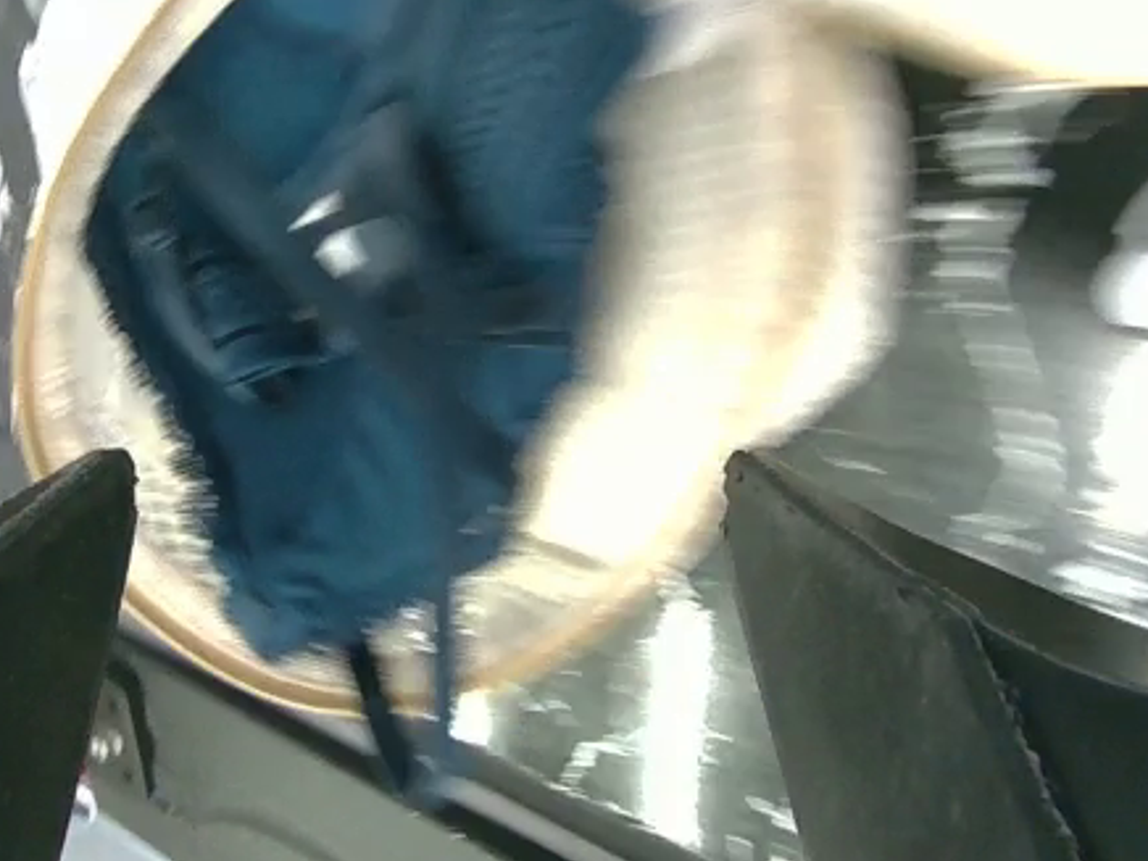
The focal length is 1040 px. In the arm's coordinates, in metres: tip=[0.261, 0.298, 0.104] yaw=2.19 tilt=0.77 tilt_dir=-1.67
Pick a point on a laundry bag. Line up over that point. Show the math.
Laundry bag: at (472, 135)
Going straight down, the gripper lands at: (622, 340)
Error right in the image ≈ -0.021 m
Error up in the image ≈ 0.040 m
Image right, in the arm's axes = (cos(yaw), sin(yaw)) = (cos(2.19), sin(2.19)) = (-0.580, 0.814)
Image up, in the arm's axes = (-sin(yaw), cos(yaw)) = (-0.814, -0.580)
Move = error right * image right + error up * image up = -0.021 * (-0.580, 0.814) + 0.040 * (-0.814, -0.580) = (-0.020, -0.040) m
Goal = tip + move = (0.261, 0.298) + (-0.020, -0.040) = (0.241, 0.258) m
Distance to move = sqrt((-0.020)^2 + (-0.040)^2) = 0.045 m
Lined up already (within 0.02 m)? 0.045 >= 0.02, so no
